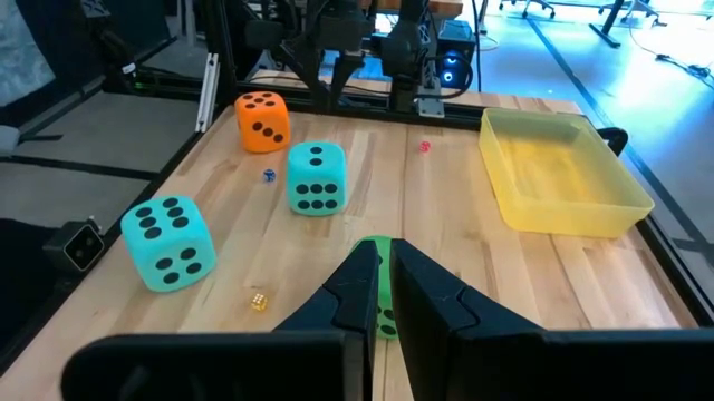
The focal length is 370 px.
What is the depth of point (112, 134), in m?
2.163
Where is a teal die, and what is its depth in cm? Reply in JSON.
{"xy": [167, 235], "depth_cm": 38.0}
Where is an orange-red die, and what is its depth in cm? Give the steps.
Location: (261, 109)
Edges: (257, 91), (269, 150)
Apparent size = √((269 − 257)² + (150 − 91)²) = 60 px
Actual size ≈ 10.2 cm
Depth = focal length × actual size ÷ apparent size = 370 × 10.2 ÷ 60 = 62.9 cm
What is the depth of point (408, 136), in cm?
69.7
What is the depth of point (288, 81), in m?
0.826
